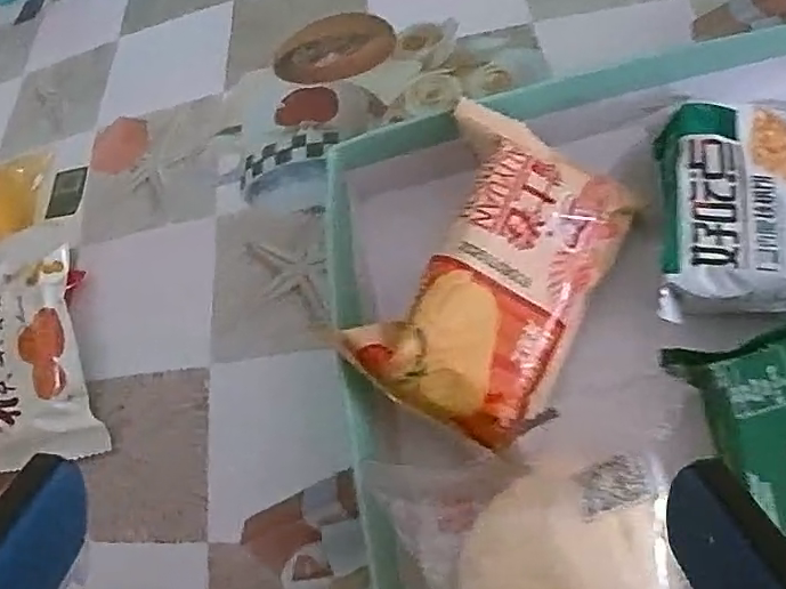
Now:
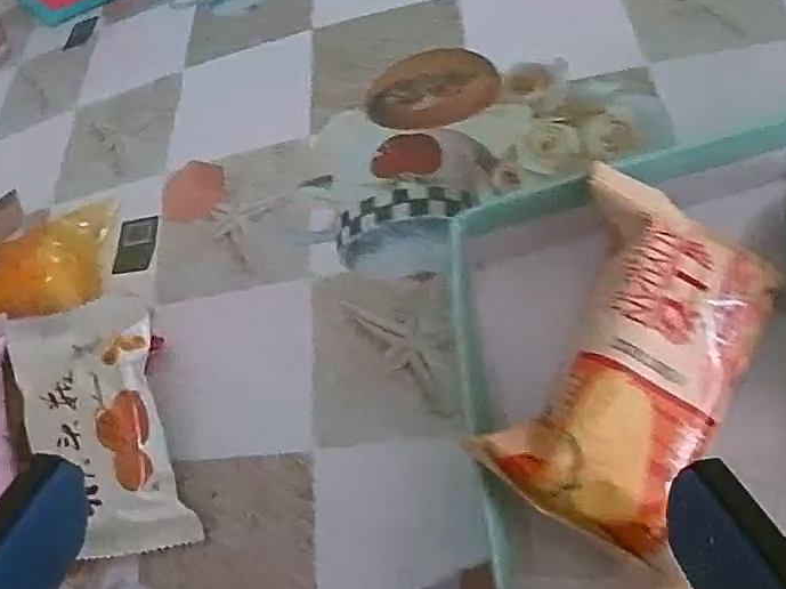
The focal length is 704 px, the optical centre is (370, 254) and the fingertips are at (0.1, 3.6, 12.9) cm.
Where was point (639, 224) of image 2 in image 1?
[493, 146]
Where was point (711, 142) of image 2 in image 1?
[571, 77]
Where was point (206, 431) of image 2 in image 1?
[117, 352]
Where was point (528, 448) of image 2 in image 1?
[379, 339]
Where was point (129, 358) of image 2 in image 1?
[49, 280]
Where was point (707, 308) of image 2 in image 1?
[555, 219]
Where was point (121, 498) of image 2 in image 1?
[37, 407]
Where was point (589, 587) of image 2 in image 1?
[445, 478]
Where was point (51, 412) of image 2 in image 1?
out of view
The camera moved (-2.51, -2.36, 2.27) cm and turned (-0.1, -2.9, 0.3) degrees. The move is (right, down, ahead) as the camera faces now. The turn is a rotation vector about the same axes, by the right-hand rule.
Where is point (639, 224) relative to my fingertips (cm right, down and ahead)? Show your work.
In image 1: (493, 146)
Lens distortion: too large to triangulate
Depth ≈ 17.4 cm
Right of the camera ≈ 7.0 cm
Down from the camera ≈ -0.8 cm
From the fingertips = (right, down, depth) − fingertips = (7.0, -0.8, 17.4) − (0.1, 3.6, 12.9) = (6.9, -4.4, 4.5) cm
Would closing now pinch that exact spot? no
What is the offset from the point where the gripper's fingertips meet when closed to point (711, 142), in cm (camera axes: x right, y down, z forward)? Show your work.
In image 1: (571, 77)
Lens distortion: too large to triangulate
Depth ≈ 18.8 cm
Right of the camera ≈ 10.0 cm
Down from the camera ≈ -3.3 cm
From the fingertips = (right, down, depth) − fingertips = (10.0, -3.3, 18.8) − (0.1, 3.6, 12.9) = (9.9, -6.9, 5.9) cm
Would closing now pinch that exact spot? no
